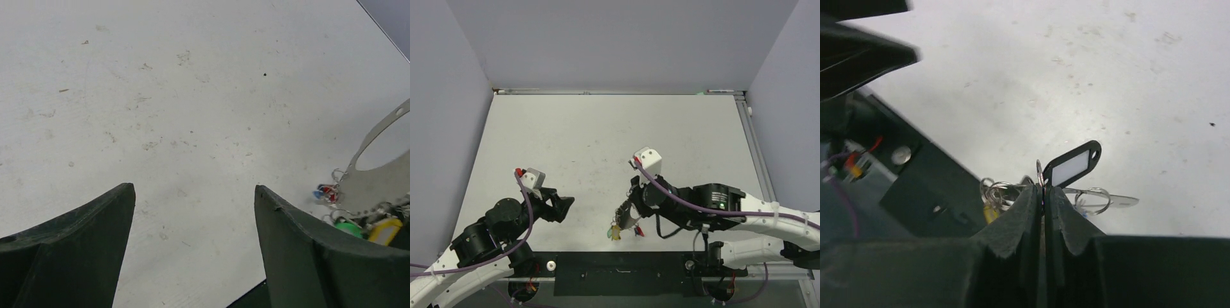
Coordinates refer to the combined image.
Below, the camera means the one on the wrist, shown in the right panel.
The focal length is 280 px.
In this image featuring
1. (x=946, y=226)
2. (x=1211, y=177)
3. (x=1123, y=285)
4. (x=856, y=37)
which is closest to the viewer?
(x=1123, y=285)

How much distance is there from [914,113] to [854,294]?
488 mm

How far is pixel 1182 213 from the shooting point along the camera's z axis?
0.38 metres

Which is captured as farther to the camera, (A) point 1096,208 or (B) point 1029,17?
(B) point 1029,17

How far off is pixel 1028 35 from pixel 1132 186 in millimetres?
292

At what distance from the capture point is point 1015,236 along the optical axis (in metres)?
0.08

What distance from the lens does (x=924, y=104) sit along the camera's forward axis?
0.48m

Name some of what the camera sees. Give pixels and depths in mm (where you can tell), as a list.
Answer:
- black oval tag (1073, 165): 152 mm
- keyring (1038, 172)
- silvery key (1115, 200): 400 mm

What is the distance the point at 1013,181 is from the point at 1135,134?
198 mm

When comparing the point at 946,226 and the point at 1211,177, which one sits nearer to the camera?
the point at 1211,177

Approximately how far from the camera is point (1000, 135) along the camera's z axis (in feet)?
1.46

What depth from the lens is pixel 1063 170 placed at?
0.495 feet

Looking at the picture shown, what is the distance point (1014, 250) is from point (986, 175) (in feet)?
1.27

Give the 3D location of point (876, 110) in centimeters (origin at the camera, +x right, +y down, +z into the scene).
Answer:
(-24.6, -7.3, 48.3)

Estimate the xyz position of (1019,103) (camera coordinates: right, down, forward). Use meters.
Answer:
(-0.008, -0.081, 0.445)

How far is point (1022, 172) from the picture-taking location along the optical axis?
0.43 meters

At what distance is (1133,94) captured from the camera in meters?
0.41

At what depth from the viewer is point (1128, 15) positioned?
425 millimetres
